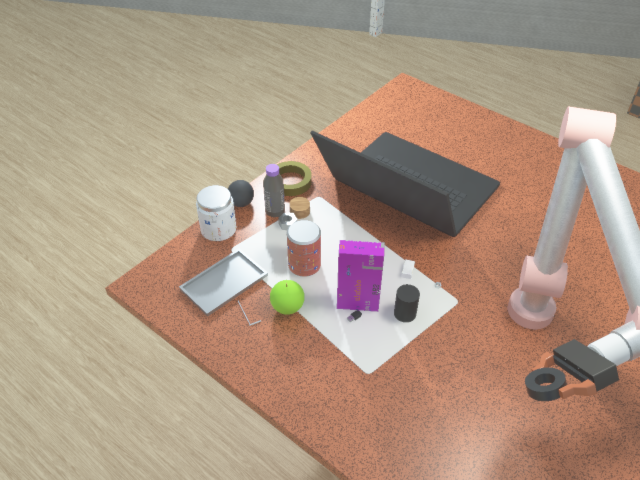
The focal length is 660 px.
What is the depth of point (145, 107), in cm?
327.6
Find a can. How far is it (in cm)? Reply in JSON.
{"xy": [304, 248], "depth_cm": 140.7}
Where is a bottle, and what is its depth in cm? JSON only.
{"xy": [273, 191], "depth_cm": 155.4}
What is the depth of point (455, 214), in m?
1.60
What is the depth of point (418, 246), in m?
1.55
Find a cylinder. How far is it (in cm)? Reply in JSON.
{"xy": [300, 207], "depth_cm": 159.7}
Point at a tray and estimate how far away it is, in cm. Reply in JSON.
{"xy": [223, 282], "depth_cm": 146.1}
